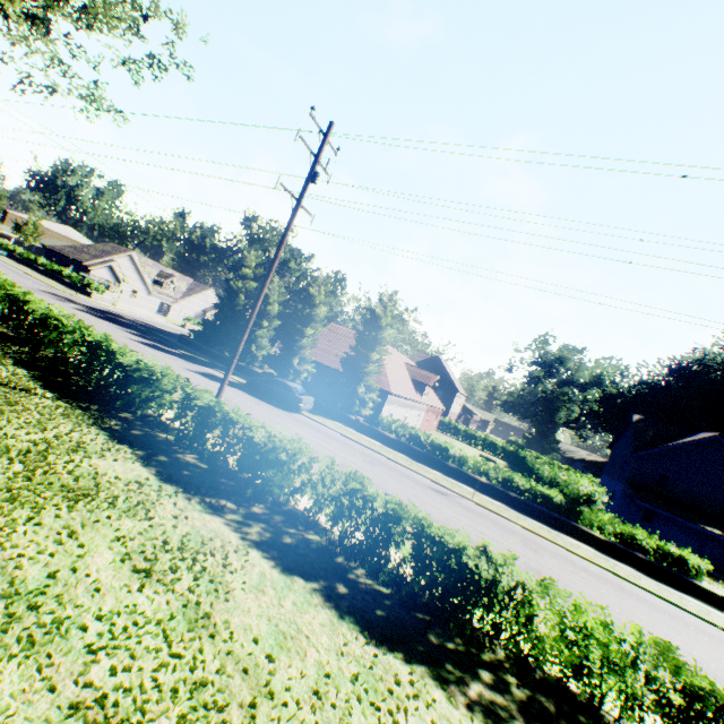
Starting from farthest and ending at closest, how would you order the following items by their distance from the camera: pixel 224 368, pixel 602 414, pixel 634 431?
pixel 602 414
pixel 634 431
pixel 224 368

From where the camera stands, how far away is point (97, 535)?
6168 millimetres

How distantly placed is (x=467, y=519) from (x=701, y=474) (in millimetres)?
32826

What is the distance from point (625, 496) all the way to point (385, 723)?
40967 millimetres

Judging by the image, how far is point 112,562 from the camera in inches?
225

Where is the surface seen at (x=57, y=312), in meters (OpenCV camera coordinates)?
(-12.78, -2.06, 15.18)

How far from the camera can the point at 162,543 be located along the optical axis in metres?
6.61

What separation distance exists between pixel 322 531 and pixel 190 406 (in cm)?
558

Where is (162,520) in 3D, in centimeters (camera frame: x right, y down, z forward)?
(-400, 318, 725)

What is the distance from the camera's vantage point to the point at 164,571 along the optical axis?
5.97 metres

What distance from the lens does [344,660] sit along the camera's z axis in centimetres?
568

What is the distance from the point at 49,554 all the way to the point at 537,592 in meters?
8.27

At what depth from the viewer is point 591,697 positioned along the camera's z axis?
6.38 metres

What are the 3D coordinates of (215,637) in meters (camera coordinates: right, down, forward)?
(-2.09, 3.92, 5.16)

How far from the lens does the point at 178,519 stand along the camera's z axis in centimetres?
750

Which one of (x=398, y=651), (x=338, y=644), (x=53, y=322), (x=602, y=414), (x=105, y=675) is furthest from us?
(x=602, y=414)

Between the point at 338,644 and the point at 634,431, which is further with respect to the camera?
the point at 634,431

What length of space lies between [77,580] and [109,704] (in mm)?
1955

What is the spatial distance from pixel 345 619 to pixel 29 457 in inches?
278

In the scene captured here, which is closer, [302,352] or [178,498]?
[178,498]

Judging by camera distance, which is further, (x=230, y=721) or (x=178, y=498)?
(x=178, y=498)

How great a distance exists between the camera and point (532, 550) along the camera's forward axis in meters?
15.1

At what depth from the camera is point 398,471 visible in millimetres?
19469
